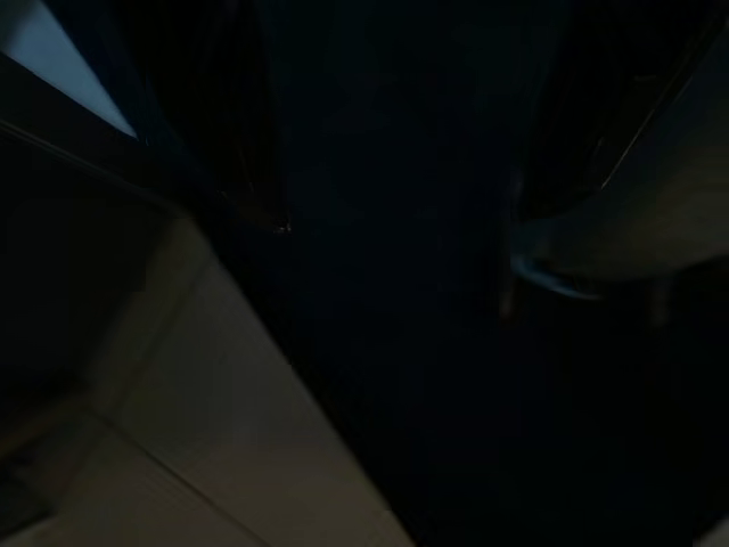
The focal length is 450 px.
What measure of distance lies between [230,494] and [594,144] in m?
0.754

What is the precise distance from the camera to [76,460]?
0.770 meters

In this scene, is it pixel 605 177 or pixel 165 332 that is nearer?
pixel 605 177

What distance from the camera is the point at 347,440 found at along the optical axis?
65.8 centimetres

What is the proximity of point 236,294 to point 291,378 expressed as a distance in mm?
162

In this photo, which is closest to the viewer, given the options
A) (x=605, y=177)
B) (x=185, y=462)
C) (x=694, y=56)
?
(x=694, y=56)

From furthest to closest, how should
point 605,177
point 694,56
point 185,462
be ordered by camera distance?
point 185,462, point 605,177, point 694,56

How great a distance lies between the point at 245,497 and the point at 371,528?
0.199 m

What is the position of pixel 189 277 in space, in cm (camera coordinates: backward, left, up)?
(-72.8, 28.6, 0.8)

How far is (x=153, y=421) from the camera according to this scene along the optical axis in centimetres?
76.1

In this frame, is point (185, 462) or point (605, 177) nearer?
point (605, 177)

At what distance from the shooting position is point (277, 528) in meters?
0.669

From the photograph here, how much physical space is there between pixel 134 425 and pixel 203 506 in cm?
18.6

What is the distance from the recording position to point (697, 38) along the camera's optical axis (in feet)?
0.201

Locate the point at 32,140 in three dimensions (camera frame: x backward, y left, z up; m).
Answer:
(-0.434, 0.323, 0.137)

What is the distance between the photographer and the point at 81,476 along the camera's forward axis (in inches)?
31.22

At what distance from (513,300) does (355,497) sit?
0.356 m

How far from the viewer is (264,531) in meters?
0.674

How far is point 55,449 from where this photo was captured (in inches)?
29.36

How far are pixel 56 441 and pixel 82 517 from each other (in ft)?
0.492

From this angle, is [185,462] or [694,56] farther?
[185,462]

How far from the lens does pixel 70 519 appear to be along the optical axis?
785 mm

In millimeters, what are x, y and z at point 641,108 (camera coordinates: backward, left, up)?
(-70, -42, 27)
